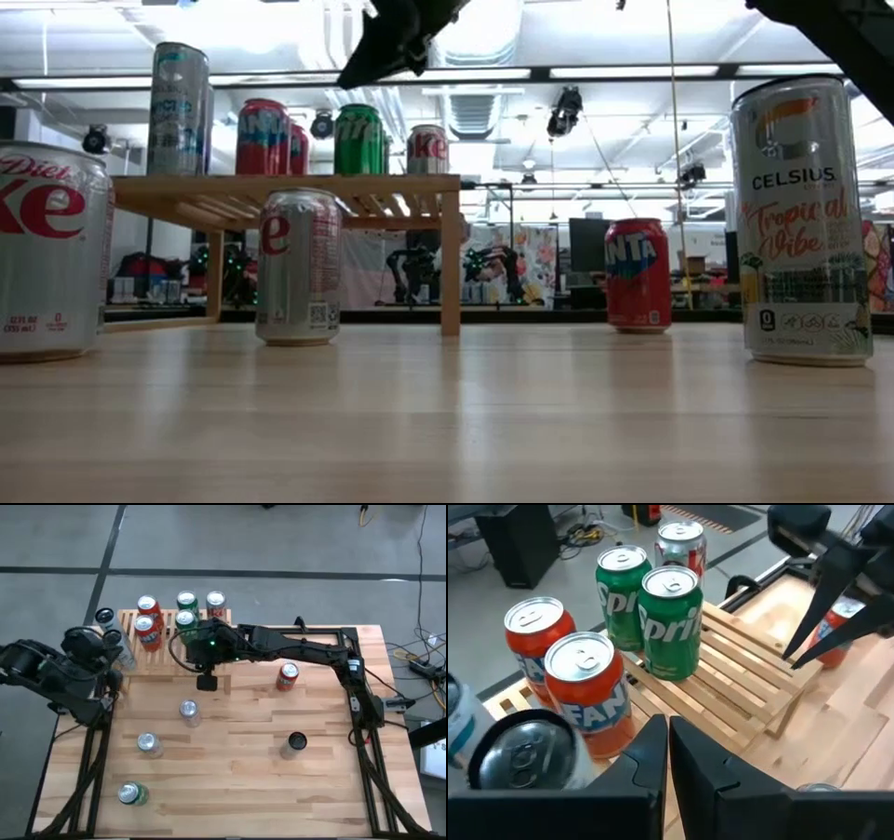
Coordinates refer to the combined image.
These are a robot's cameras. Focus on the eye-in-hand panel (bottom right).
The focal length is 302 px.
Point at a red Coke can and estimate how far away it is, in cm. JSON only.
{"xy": [679, 544], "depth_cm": 34.9}
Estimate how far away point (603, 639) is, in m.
0.245
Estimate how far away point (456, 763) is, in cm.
17.7
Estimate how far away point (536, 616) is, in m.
0.272
